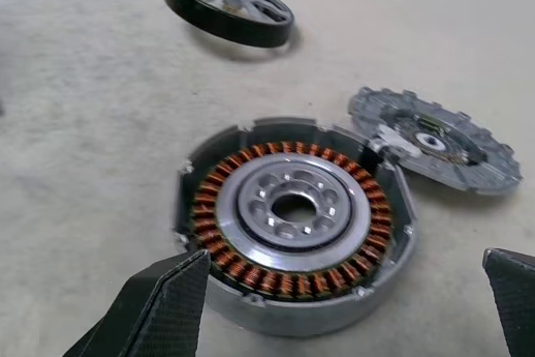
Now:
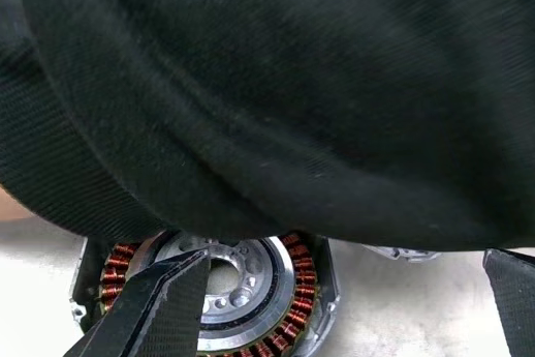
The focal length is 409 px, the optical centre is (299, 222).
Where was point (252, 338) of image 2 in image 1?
[327, 265]
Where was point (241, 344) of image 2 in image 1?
[317, 268]
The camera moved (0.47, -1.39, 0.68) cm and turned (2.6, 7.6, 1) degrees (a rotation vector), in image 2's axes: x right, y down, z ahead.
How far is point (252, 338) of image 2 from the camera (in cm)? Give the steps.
In image 1: (327, 265)
Lens distortion: small
Without the rotation = (327, 265) rotated by (-2.6, -7.6, -1) degrees = (274, 284)
Shift in y = 284 - 338 = -54 px
Pixels from centre = 284 - 222 = 62 px
Depth = (focal length * move down - pixels from centre * move ahead) / shift = (409 * (-1.39) - 62 * 0.68) / (-54) = (-568.51 - 42.16) / (-54) = -610.67 / (-54) = 11.3 cm
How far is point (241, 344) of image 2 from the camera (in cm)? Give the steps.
In image 1: (317, 268)
Lens distortion: small
Without the rotation = (317, 268) rotated by (-2.6, -7.6, -1) degrees = (264, 287)
Shift in y = 287 - 344 = -57 px
Pixels from centre = 287 - 222 = 65 px
Depth = (focal length * move down - pixels from centre * move ahead) / shift = (409 * (-1.39) - 65 * 0.68) / (-57) = (-568.51 - 44.2) / (-57) = -612.71 / (-57) = 10.7 cm
